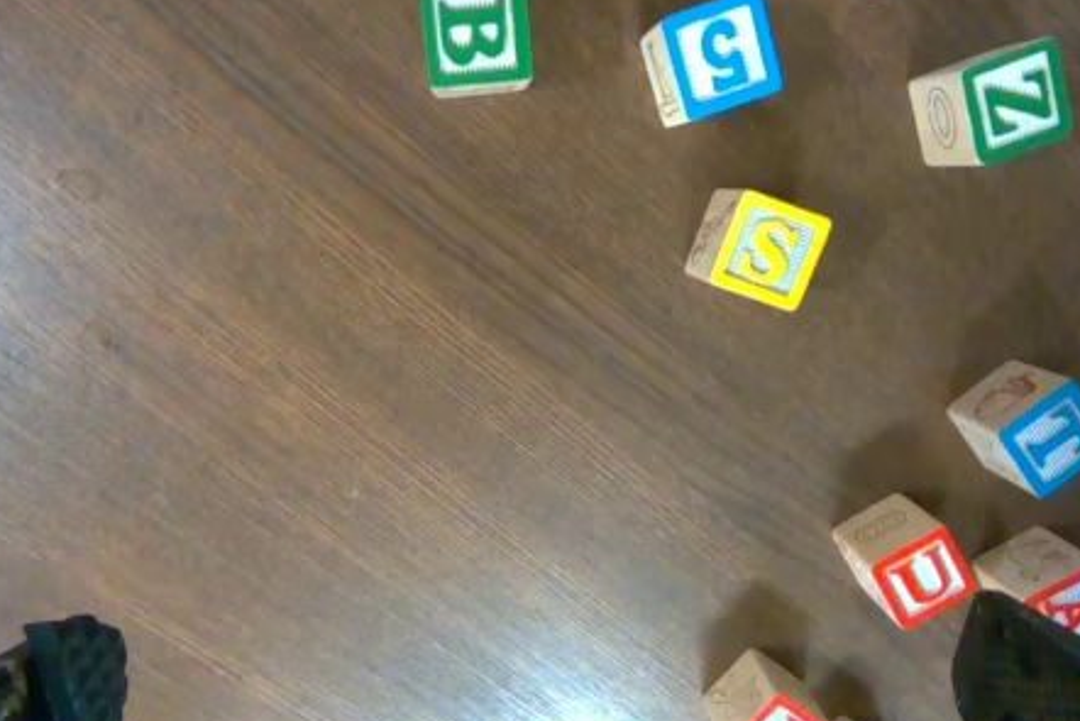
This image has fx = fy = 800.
the red-lettered cube @ (x=902, y=558) real width (cm): 3.4
the yellow block @ (x=778, y=235) width, estimated (cm): 2.9
distance from camera to the yellow block @ (x=778, y=235) (cm): 24.2
farther target (the green-topped cube @ (x=475, y=3), the red-lettered cube @ (x=902, y=558)): red-lettered cube
